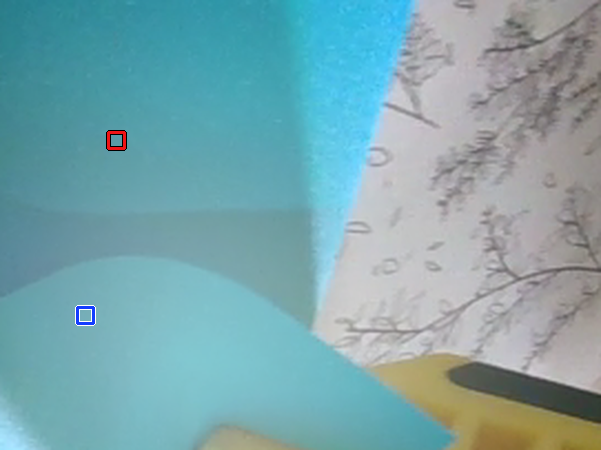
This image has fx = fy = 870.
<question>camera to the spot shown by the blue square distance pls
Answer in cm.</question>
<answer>roughly 10.1cm</answer>
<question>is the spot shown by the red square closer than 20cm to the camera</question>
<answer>yes</answer>
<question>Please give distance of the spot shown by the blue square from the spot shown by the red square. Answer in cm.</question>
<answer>roughly 2.1cm</answer>
